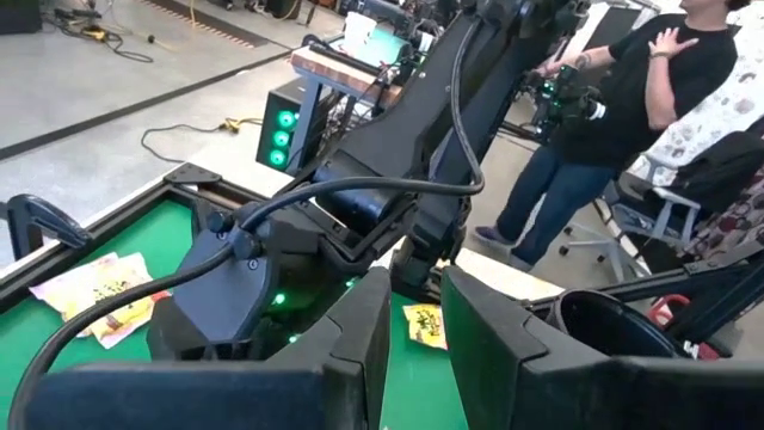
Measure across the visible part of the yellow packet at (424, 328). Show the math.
Physical size ≈ 5.6 cm
Edge pixels: (421, 304), (427, 345)
Size in the image = √((427 − 421)² + (345 − 304)²) = 41 px
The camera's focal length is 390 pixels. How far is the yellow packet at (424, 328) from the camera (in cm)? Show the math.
Depth = focal length × physical size / size in the image = 390 × 5.6 / 41 = 53.3 cm
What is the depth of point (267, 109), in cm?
207.1
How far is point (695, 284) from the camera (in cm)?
45.9
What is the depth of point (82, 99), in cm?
231.6
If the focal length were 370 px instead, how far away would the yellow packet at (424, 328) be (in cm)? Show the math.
Depth = focal length × physical size / size in the image = 370 × 5.6 / 41 = 50.5 cm
